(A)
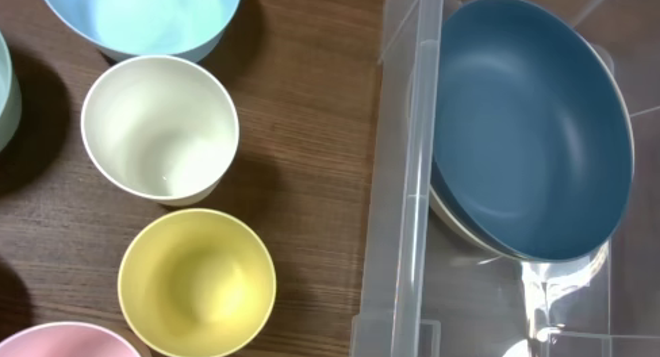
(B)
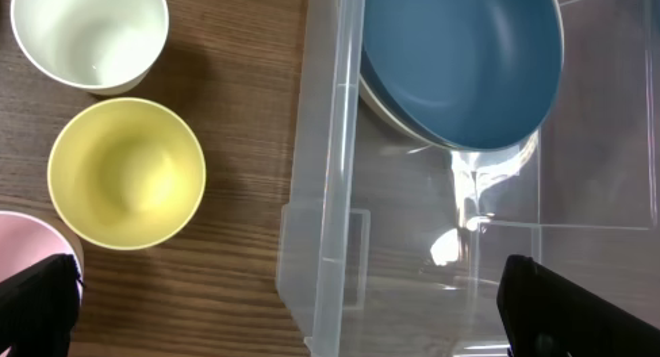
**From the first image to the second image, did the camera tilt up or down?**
Down

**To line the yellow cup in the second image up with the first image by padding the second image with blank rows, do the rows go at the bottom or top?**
Top

